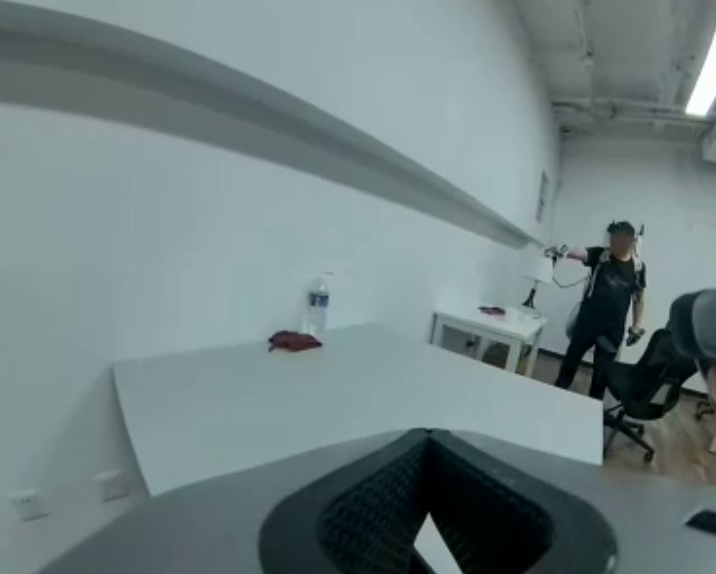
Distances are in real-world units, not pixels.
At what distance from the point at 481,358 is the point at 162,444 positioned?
231.6 cm

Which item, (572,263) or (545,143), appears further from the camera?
(572,263)

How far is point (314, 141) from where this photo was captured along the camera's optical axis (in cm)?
82.6

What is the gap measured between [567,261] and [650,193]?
1219mm

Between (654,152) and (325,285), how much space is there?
12.107ft

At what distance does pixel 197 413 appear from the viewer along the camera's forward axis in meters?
0.496

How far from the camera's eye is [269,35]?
51.8 cm

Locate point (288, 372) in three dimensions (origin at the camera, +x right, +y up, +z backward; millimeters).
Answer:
(-171, -207, -707)

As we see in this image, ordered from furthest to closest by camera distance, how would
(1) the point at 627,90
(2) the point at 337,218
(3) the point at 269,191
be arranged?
1. (1) the point at 627,90
2. (2) the point at 337,218
3. (3) the point at 269,191

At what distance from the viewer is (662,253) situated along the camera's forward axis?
2.027 m

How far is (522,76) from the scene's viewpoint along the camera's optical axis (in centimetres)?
151.4

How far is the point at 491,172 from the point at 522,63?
948 millimetres

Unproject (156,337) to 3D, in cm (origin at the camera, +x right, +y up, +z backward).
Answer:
(-48.3, -11.6, -65.3)

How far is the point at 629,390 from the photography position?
1.123 meters

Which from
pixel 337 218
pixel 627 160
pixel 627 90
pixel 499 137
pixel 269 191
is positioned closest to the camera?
pixel 269 191

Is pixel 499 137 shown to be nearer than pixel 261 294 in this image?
No

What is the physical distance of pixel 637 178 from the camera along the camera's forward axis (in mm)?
2171

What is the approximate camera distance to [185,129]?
58.4 cm

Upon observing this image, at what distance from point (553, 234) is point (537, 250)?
26.2 centimetres

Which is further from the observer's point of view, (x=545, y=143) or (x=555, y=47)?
(x=545, y=143)

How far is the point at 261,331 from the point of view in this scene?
876 millimetres

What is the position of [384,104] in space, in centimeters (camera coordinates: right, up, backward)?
(6.2, 54.5, -79.5)

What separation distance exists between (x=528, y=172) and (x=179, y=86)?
2211 mm
